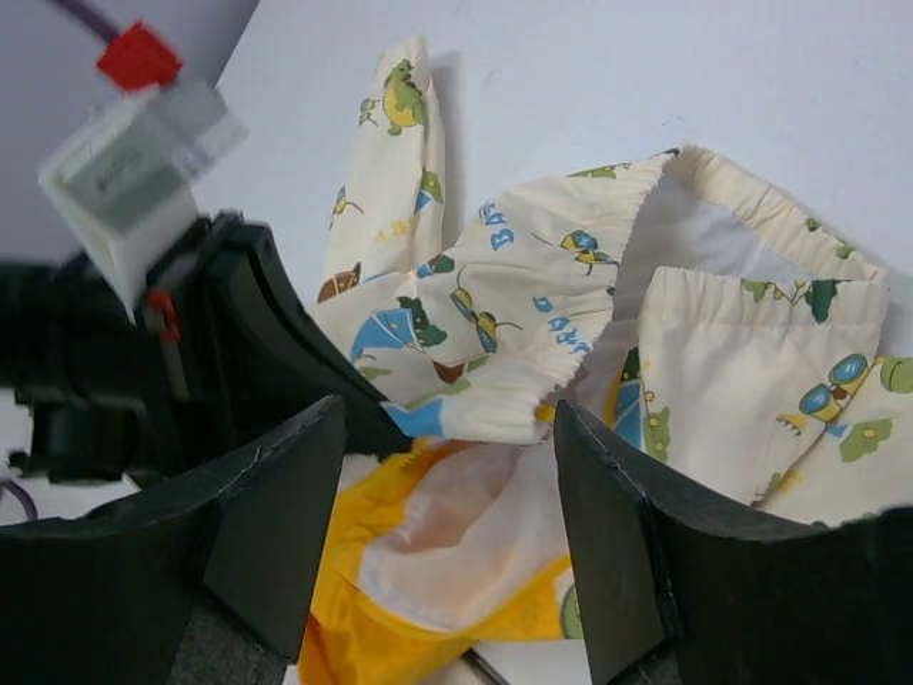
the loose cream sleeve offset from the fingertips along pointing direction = 334 mm
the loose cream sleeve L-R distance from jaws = left 61 mm
